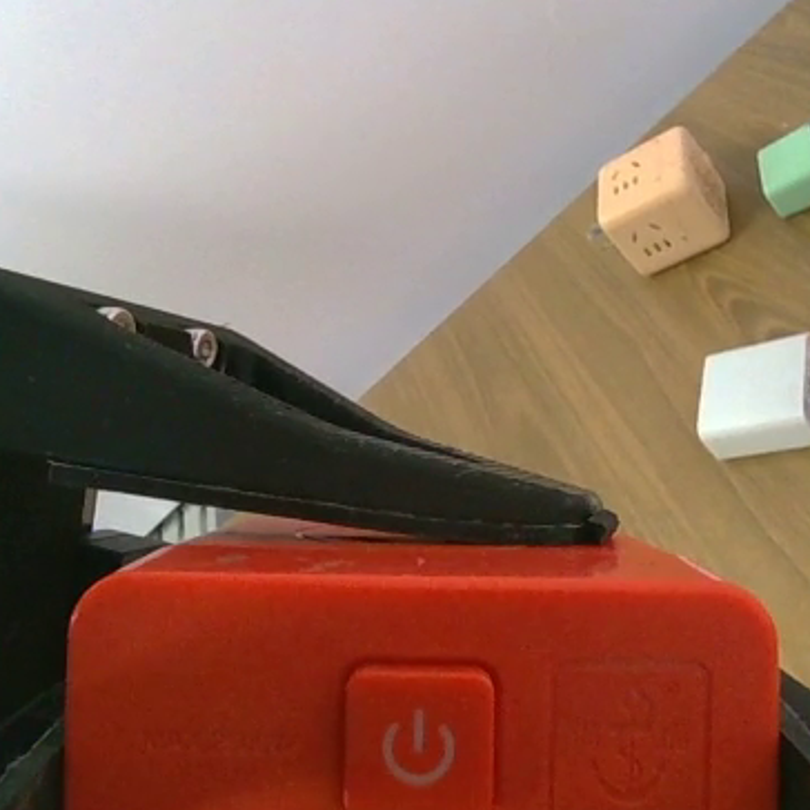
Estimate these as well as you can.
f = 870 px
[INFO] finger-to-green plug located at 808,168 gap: 446 millimeters
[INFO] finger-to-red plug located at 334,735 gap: 24 millimeters
